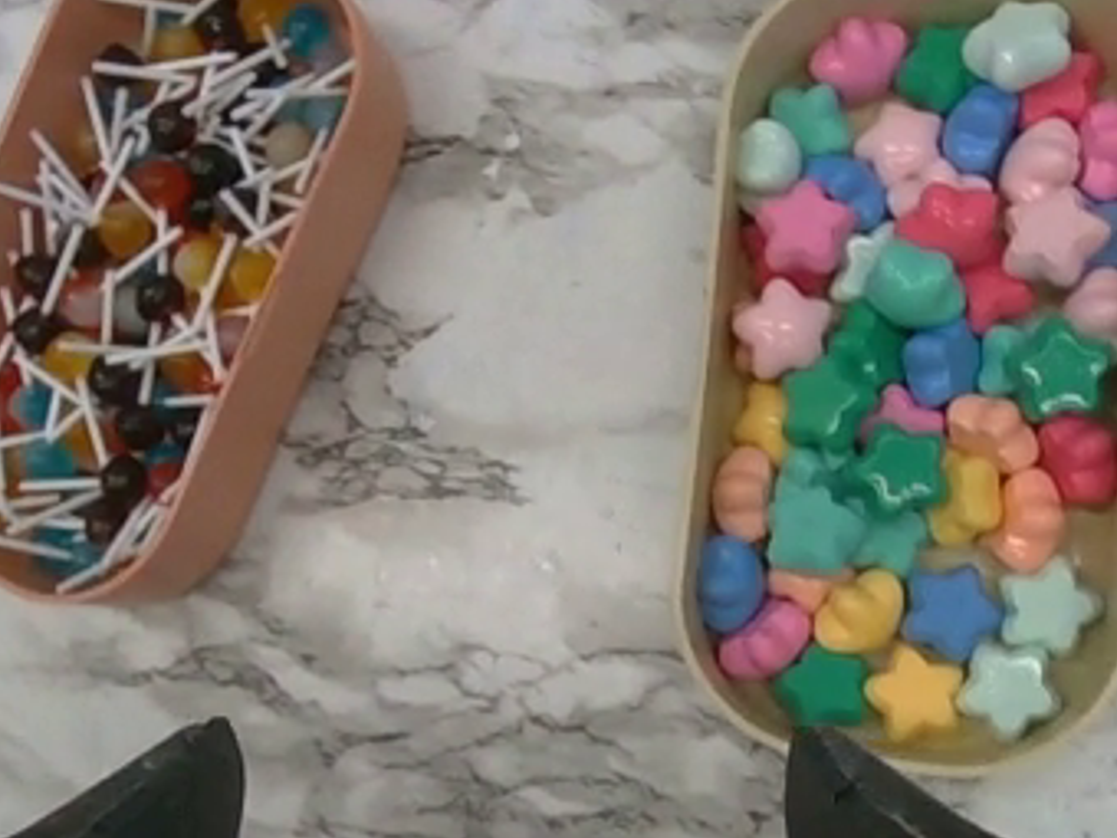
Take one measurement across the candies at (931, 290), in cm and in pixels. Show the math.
True size ≈ 17.8 cm
Edges: (893, 740), (955, 23)
Apparent size = √((955 − 893)² + (740 − 23)²) = 720 px
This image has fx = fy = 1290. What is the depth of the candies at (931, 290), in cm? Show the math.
Distance from the camera = focal length × true size ÷ apparent size = 1290 × 17.8 ÷ 720 = 31.9 cm
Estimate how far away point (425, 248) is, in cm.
37.3
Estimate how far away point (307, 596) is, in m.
0.37
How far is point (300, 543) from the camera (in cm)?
37.6
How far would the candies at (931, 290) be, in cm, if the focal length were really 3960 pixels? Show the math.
Distance from the camera = focal length × true size ÷ apparent size = 3960 × 17.8 ÷ 720 = 97.9 cm
